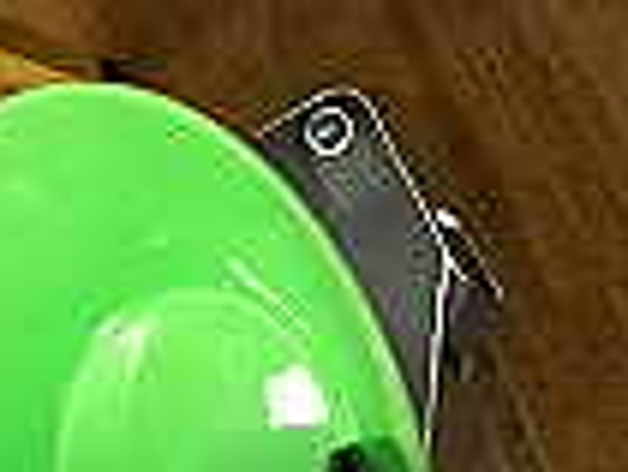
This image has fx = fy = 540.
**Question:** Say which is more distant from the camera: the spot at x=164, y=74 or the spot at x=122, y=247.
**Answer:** Looking at the spot at x=164, y=74 and the spot at x=122, y=247, the one further back is the spot at x=164, y=74.

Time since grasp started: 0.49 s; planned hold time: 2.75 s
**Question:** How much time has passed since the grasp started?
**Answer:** 0.49 s

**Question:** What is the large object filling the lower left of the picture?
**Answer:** a green bowl

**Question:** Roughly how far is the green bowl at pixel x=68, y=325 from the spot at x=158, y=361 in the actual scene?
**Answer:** The straight-line distance between the green bowl at pixel x=68, y=325 and the spot at x=158, y=361 is 3.7 cm.

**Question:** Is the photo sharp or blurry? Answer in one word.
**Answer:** Blurry

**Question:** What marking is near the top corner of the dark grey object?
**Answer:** There is a pale ring with a dark center near its top corner.

